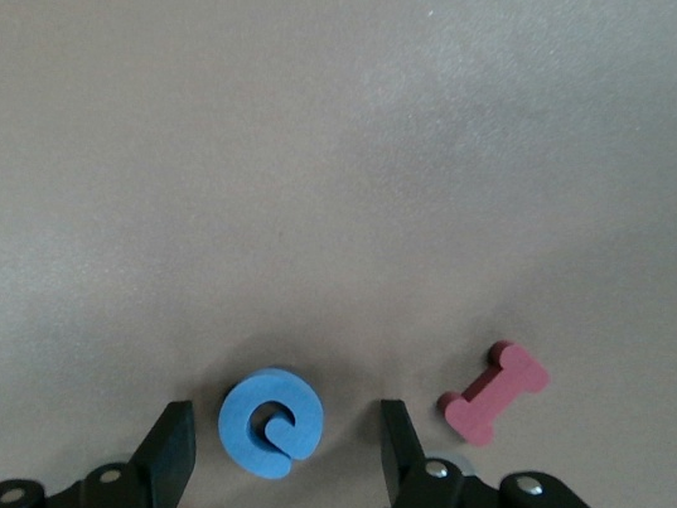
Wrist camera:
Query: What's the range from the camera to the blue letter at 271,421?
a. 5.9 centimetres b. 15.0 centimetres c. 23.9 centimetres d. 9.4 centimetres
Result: b
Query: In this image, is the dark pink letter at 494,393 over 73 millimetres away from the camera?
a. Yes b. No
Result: a
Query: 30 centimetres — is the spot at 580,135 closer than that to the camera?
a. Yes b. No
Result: a
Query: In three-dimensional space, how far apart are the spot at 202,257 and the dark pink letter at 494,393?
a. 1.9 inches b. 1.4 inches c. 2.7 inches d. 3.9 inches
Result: d
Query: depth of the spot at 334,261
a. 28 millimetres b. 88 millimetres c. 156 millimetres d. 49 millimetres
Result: c
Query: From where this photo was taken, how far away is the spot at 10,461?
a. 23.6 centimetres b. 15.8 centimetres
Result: b
